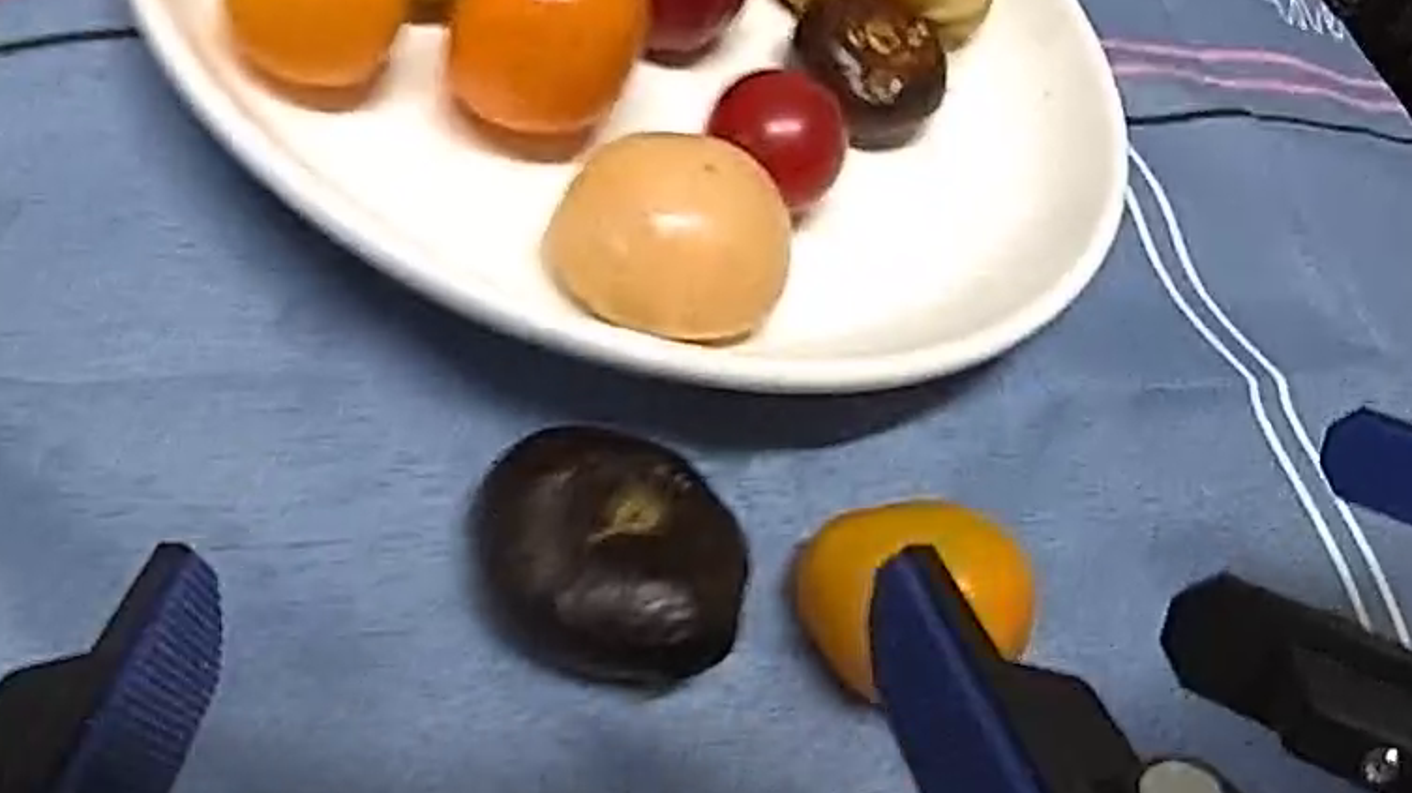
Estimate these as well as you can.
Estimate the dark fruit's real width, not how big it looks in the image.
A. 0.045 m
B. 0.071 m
A. 0.045 m
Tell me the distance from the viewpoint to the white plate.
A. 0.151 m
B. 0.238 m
B. 0.238 m
